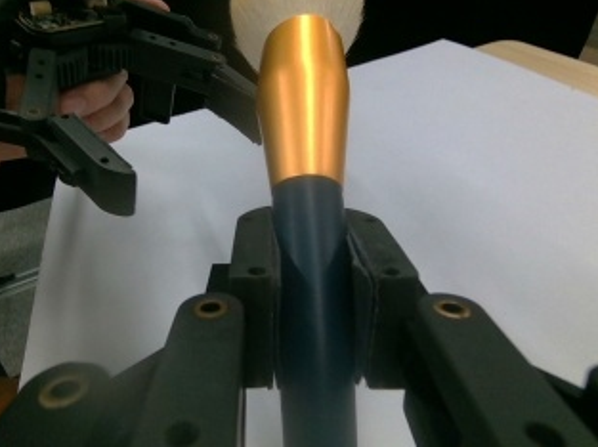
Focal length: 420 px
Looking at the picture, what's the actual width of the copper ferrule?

1.9 cm

